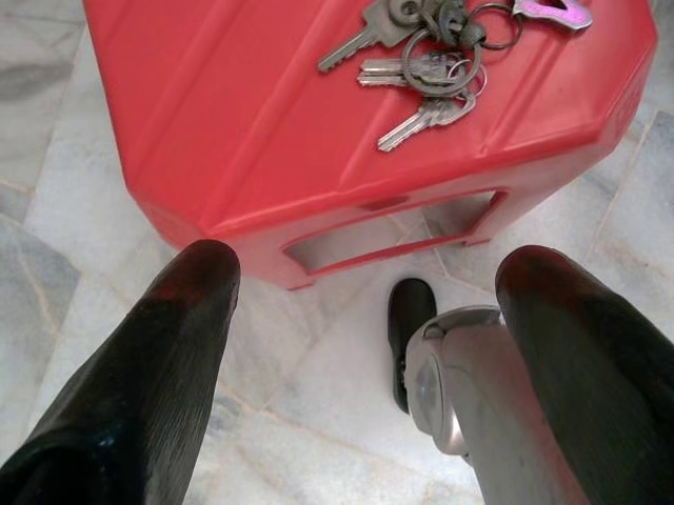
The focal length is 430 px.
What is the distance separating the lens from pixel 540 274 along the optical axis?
3.49 inches

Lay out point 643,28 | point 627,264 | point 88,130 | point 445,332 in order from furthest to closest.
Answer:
point 88,130
point 627,264
point 445,332
point 643,28

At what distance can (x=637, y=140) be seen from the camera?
2.030 feet

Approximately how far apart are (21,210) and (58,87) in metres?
0.211

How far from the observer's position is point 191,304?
71mm

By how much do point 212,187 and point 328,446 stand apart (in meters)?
0.526

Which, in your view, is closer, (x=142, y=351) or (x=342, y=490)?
(x=142, y=351)

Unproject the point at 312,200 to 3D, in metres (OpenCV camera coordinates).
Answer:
(-0.014, -0.025, 0.218)

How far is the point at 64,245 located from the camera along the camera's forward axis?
26.99 inches

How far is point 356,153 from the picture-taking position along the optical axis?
21.1 cm

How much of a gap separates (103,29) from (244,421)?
0.560 meters

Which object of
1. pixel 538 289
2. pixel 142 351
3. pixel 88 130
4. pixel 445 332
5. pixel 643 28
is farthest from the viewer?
pixel 88 130

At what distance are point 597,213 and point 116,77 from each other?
634 mm

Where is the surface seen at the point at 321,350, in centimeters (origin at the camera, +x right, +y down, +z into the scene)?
(-2.7, 15.1, 63.6)

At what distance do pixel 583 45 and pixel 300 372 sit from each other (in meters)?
0.550

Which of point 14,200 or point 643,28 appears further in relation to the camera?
point 14,200

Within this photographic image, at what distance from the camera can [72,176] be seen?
27.12 inches

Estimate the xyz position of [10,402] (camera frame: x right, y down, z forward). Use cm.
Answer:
(-53.3, 24.9, 68.7)

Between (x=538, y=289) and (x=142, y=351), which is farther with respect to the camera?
(x=538, y=289)

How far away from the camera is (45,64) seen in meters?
0.700

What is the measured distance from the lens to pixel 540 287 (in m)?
0.086

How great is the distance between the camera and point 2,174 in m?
0.701

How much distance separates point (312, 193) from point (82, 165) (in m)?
0.628
